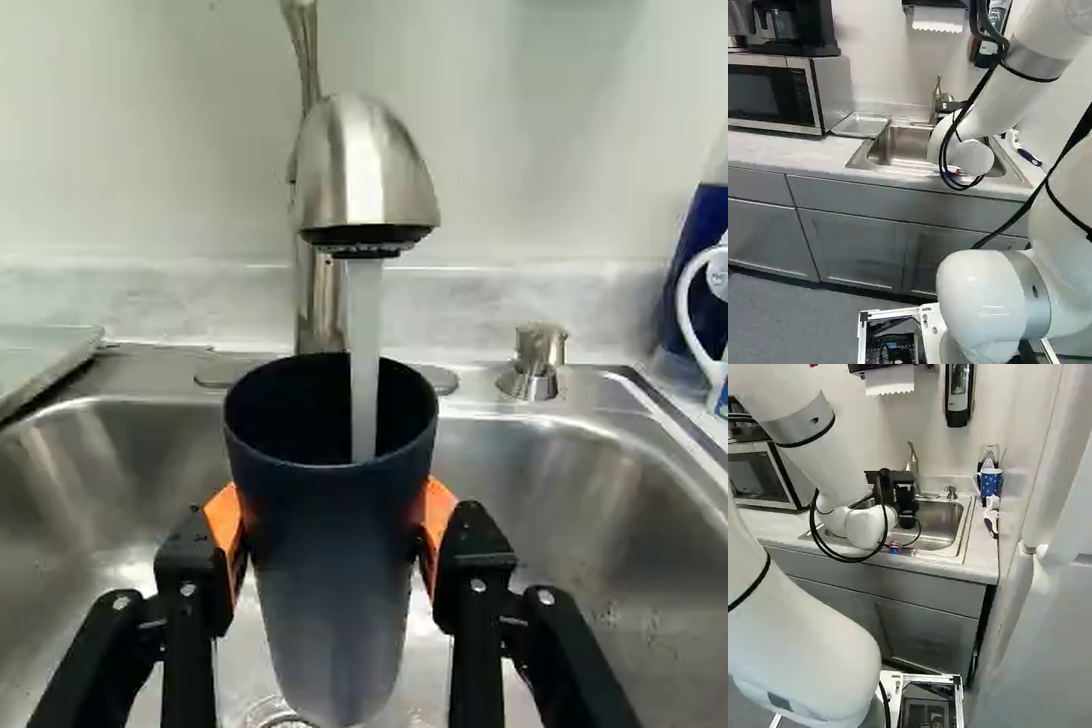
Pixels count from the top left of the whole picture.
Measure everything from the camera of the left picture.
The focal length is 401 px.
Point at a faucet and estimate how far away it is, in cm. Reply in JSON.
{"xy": [364, 168], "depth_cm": 12.5}
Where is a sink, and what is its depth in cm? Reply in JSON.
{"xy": [581, 553], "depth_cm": 35.2}
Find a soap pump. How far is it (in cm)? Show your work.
Pixel: (535, 358)
Edge pixels: (524, 399), (538, 322)
Span in pixels = sqrt((538 - 524)^2 + (399 - 322)^2) = 78 px
Physical span ≈ 6.8 cm
Distance = focal length * physical span / span in pixels = 401 * 6.8 / 78 = 35.0 cm
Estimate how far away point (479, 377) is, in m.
0.394
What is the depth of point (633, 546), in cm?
30.7
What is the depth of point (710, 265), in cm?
30.8
